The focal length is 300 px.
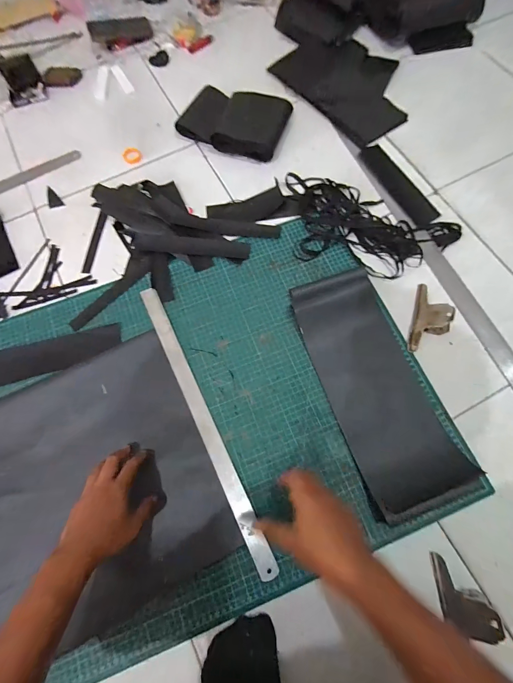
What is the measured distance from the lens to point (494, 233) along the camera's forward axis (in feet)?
2.443

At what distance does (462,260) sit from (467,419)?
311 millimetres

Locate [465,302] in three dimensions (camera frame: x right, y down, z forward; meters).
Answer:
(0.400, -0.075, 0.572)

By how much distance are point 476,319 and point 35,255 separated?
2.951 feet

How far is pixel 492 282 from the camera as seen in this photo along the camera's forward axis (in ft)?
1.888

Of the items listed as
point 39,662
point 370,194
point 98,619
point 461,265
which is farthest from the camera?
point 370,194

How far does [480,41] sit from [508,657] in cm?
133.2

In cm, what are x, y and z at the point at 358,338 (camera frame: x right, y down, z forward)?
(18.6, -0.6, 54.7)

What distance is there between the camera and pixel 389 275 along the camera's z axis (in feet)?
1.929

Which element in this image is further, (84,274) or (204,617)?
(84,274)

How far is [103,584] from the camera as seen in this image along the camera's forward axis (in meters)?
0.432

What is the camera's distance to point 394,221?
2.048 ft

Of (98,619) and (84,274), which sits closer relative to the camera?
(98,619)

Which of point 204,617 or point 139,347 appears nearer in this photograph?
point 204,617

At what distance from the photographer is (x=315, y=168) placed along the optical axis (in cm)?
69.3

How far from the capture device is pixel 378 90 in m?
0.740

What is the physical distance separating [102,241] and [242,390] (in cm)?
44.6

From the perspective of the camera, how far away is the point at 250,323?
1.877 ft

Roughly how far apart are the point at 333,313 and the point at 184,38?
91.9 cm

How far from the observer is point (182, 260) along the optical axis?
621 mm

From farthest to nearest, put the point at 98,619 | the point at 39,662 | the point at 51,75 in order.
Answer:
1. the point at 51,75
2. the point at 98,619
3. the point at 39,662

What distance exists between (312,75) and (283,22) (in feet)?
0.726

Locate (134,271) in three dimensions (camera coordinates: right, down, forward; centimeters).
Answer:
(-25.2, -14.5, 62.0)
